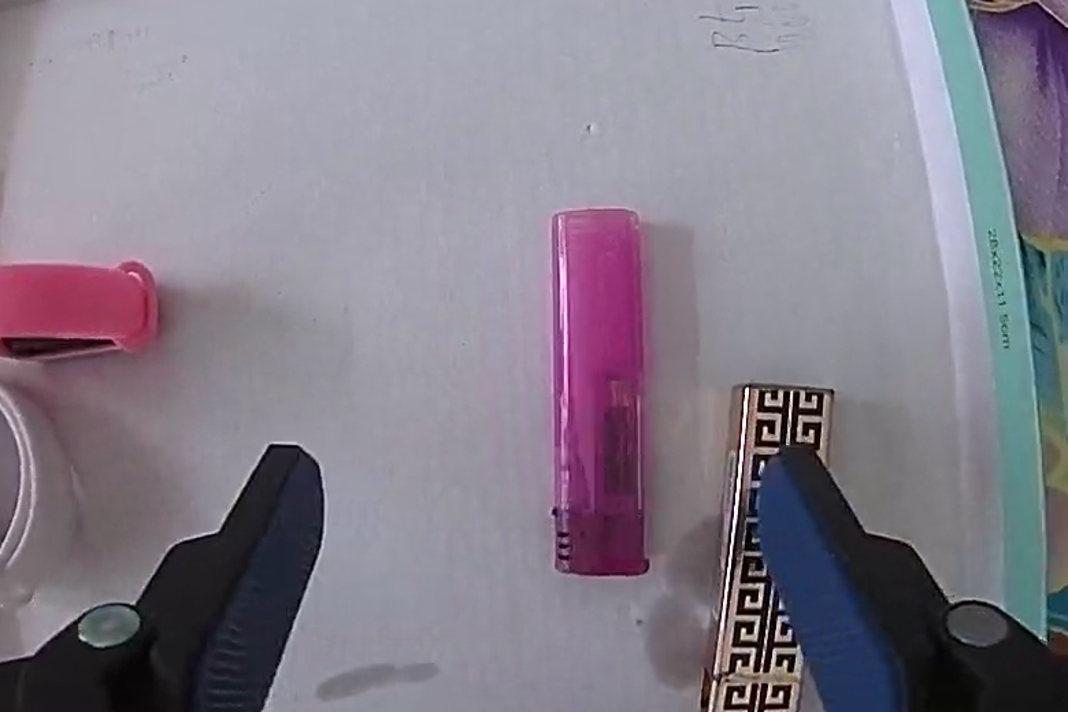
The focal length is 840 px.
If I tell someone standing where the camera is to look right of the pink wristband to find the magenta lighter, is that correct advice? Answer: Yes.
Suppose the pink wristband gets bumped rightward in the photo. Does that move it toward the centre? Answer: Yes.
